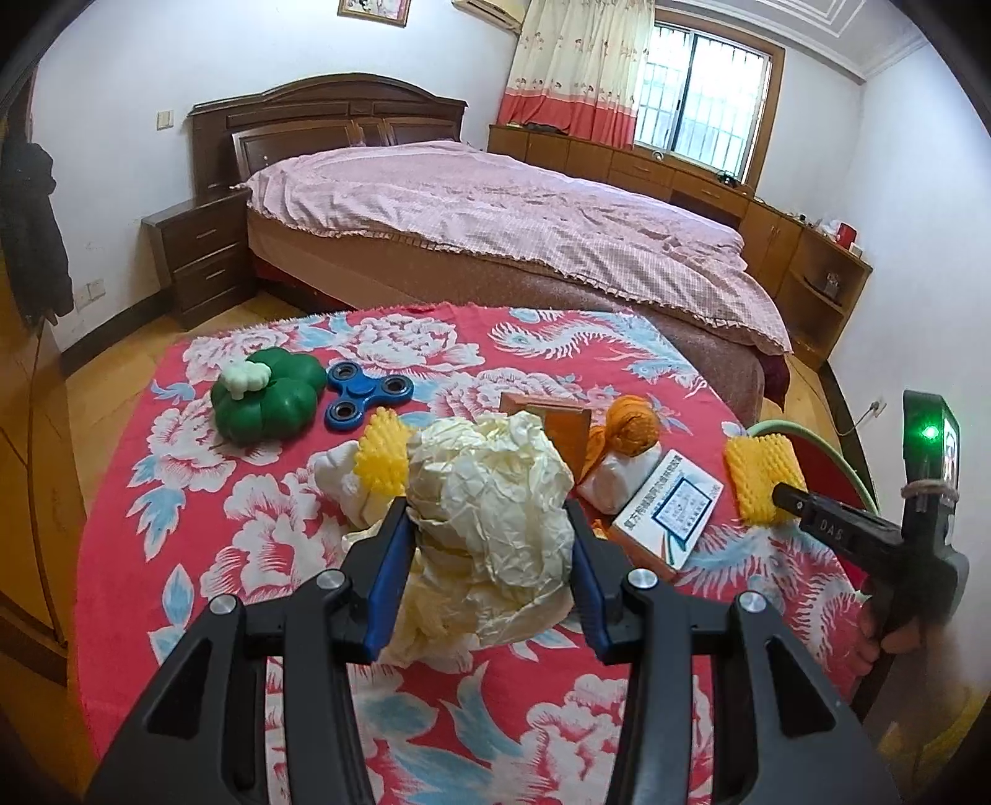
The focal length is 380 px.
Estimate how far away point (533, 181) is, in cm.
161.0
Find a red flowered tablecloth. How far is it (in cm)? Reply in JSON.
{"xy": [248, 545], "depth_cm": 17.6}
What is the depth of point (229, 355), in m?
0.30
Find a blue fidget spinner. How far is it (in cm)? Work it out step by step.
Position in the image: (366, 394)
Edges: (336, 396), (409, 400)
Size in pixels = √((409 - 336)² + (400 - 396)²) = 73 px
Real size ≈ 5.6 cm
Distance = focal length × real size / size in pixels = 380 × 5.6 / 73 = 29.2 cm
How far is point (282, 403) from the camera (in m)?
0.23
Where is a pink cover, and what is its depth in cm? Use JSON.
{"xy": [496, 211], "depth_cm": 95.2}
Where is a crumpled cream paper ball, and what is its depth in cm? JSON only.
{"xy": [490, 490], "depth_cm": 9.4}
